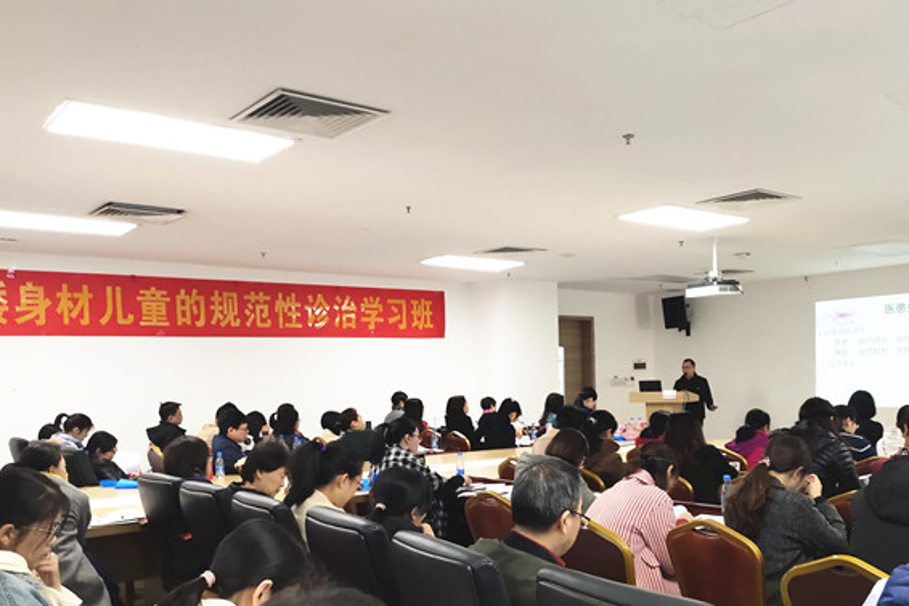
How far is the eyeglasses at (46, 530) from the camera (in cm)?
205.0
